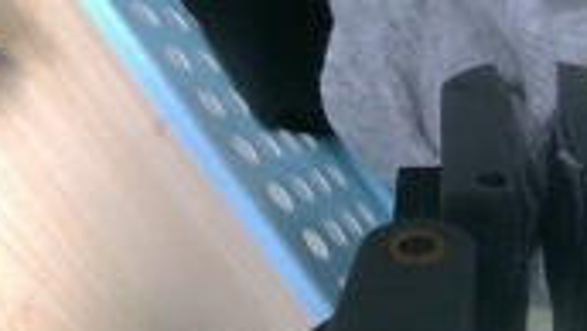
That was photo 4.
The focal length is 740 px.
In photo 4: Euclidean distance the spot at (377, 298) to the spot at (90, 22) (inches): 9.7
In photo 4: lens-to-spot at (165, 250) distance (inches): 11.1
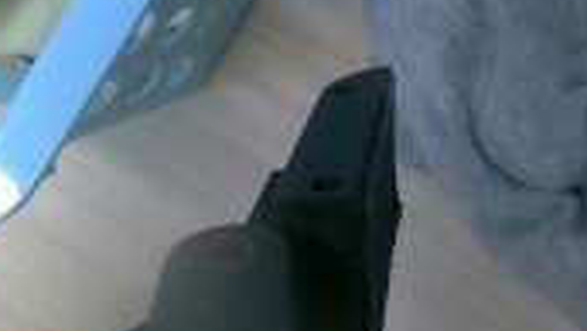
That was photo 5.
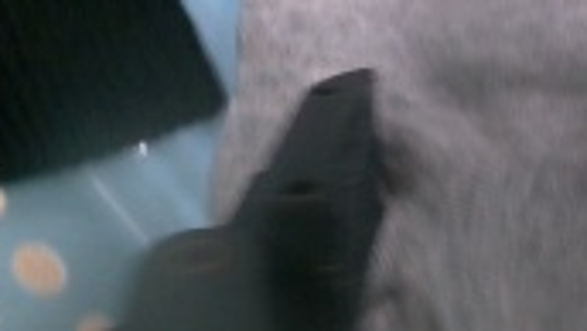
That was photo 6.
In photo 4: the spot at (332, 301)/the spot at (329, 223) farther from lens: spot at (329, 223)
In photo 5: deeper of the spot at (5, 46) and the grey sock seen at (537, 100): spot at (5, 46)
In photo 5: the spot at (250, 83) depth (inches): 7.9
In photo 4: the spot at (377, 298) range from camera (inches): 2.6
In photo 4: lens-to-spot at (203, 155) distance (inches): 7.3
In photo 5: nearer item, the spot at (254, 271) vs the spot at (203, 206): spot at (254, 271)
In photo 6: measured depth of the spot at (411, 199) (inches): 4.1
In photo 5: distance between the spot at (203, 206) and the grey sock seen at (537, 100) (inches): 4.1
